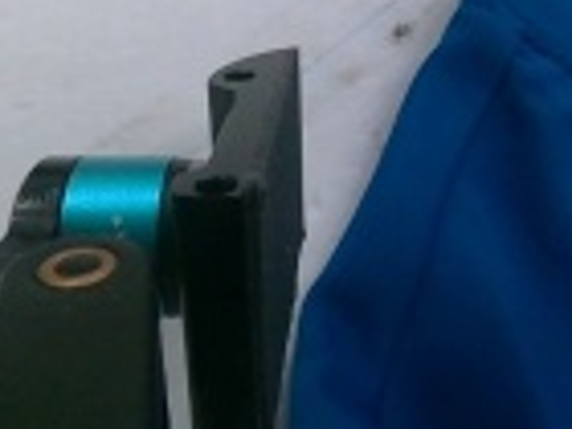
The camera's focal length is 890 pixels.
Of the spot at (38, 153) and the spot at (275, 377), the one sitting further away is the spot at (38, 153).
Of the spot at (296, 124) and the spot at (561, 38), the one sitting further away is the spot at (561, 38).
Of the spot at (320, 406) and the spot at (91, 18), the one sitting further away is the spot at (91, 18).
